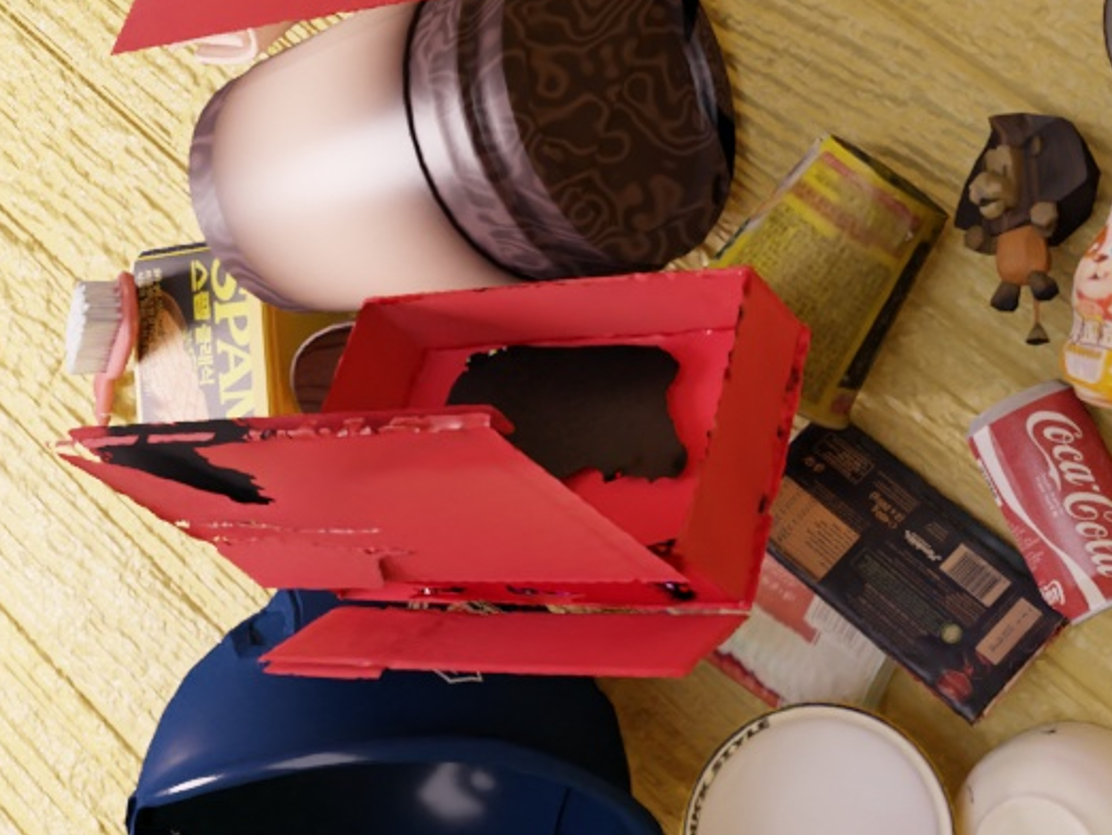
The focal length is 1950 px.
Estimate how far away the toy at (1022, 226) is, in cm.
84.2
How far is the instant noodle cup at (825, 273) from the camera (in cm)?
87.7
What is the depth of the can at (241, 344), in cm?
104.7
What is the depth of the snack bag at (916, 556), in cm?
87.4
